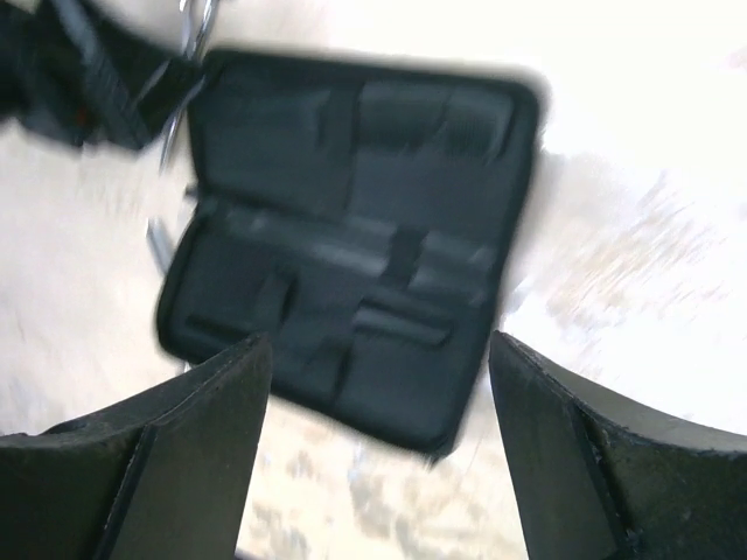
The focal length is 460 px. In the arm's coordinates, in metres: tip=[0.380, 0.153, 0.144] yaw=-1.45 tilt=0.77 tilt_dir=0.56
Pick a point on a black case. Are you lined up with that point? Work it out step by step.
Black case: at (362, 189)
Spot straight below the gripper: (460, 281)
Error right in the picture ≈ -0.060 m
Error up in the picture ≈ 0.051 m
Picture right, in the arm's axes = (cos(yaw), sin(yaw)) = (cos(-1.45), sin(-1.45)) = (0.121, -0.993)
Picture up, in the arm's axes = (-sin(yaw), cos(yaw)) = (0.993, 0.121)
Move = error right × picture right + error up × picture up = -0.060 × (0.121, -0.993) + 0.051 × (0.993, 0.121) = (0.043, 0.066) m
New position = tip + move = (0.380, 0.153) + (0.043, 0.066) = (0.423, 0.219) m
Distance to move = √(0.043² + 0.066²) = 0.079 m
Lined up (within 0.02 m)? 0.079 ≥ 0.02, so no
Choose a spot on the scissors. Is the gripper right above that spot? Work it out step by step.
Scissors: at (195, 35)
Spot straight below the gripper: (460, 281)
Error right in the picture ≈ -0.181 m
Error up in the picture ≈ 0.151 m
Picture right, in the arm's axes = (cos(yaw), sin(yaw)) = (cos(-1.45), sin(-1.45)) = (0.121, -0.993)
Picture up, in the arm's axes = (-sin(yaw), cos(yaw)) = (0.993, 0.121)
Move = error right × picture right + error up × picture up = -0.181 × (0.121, -0.993) + 0.151 × (0.993, 0.121) = (0.128, 0.198) m
New position = tip + move = (0.380, 0.153) + (0.128, 0.198) = (0.508, 0.351) m
Distance to move = √(0.128² + 0.198²) = 0.236 m
Lined up (within 0.02 m)? 0.236 ≥ 0.02, so no
